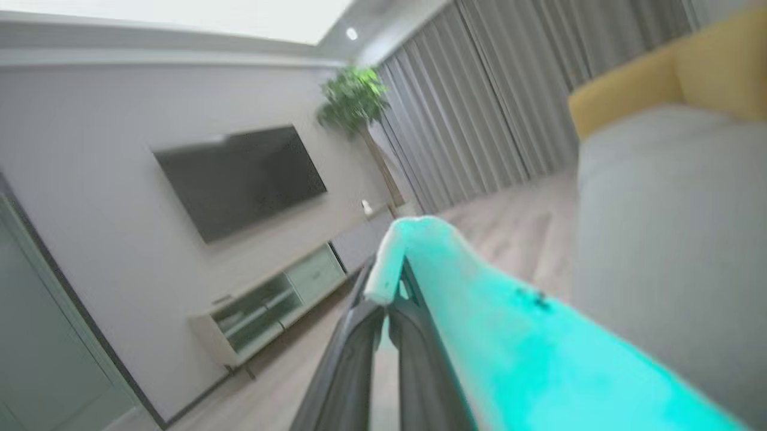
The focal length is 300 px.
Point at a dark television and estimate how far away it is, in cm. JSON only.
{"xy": [239, 180], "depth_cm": 223.1}
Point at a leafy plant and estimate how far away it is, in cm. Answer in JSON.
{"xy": [353, 102], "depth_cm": 301.1}
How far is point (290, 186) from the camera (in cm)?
254.2
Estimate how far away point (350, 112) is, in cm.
307.3
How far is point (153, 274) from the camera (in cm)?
176.3
